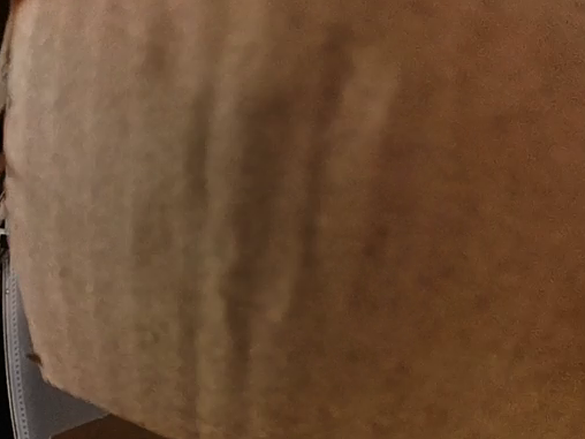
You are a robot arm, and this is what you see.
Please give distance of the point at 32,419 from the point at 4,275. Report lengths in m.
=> 0.329
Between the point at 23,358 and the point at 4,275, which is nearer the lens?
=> point at 23,358
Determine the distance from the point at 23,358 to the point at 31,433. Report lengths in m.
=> 0.131
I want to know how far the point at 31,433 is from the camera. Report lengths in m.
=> 0.486
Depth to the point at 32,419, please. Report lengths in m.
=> 0.488
